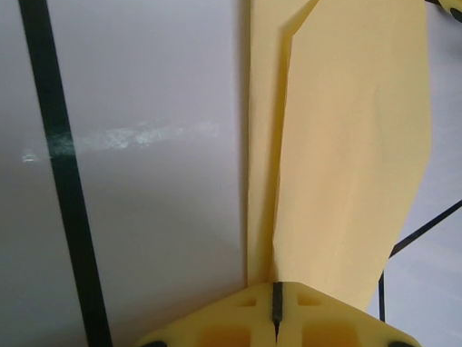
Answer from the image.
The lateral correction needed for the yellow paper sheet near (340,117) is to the right.
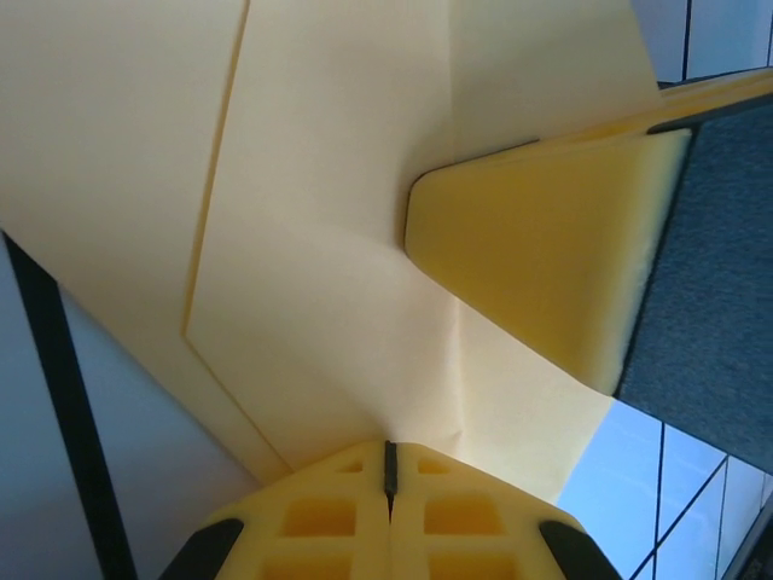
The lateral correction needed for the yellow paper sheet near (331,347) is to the left.
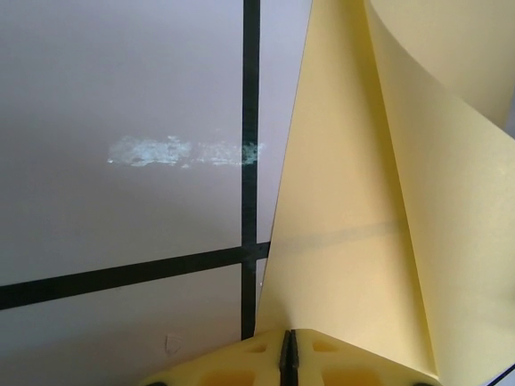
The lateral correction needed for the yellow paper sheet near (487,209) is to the right.
